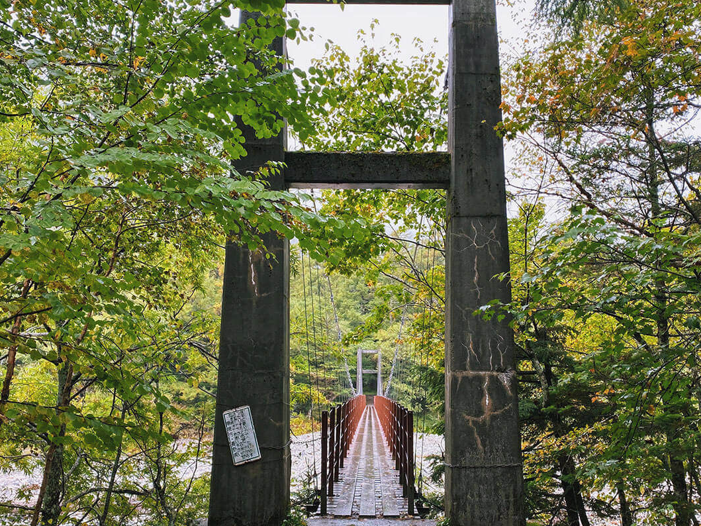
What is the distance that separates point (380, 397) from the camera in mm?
17085

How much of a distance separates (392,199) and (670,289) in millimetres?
5244

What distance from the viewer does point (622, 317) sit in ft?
10.9

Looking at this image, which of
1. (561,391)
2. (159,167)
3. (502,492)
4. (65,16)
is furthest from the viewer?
(561,391)

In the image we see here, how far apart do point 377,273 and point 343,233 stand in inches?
206

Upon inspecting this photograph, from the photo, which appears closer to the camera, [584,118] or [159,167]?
[159,167]

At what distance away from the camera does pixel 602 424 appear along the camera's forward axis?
4238 millimetres

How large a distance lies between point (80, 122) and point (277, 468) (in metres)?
3.32

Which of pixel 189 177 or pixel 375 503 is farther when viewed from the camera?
pixel 375 503

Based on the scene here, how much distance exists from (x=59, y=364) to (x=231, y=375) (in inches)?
95.6

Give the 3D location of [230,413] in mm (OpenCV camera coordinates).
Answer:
(-986, 1245, 4490)

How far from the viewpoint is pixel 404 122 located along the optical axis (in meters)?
7.59

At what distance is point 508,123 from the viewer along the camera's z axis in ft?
14.2

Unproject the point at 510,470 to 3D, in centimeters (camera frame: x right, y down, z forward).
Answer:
(130, 169, 434)

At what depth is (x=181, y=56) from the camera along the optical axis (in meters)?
2.42

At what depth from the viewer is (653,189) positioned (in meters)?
5.56

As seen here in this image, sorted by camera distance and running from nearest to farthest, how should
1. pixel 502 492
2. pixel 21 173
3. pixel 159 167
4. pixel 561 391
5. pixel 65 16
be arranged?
pixel 159 167 → pixel 21 173 → pixel 65 16 → pixel 502 492 → pixel 561 391

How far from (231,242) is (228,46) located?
2254mm

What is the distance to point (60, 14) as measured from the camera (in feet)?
11.5

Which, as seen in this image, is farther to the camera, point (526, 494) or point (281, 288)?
point (526, 494)

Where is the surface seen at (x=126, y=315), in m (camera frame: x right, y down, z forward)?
(-0.89, 0.21, 2.20)

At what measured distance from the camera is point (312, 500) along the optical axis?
6031 millimetres

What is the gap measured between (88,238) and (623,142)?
16.8ft
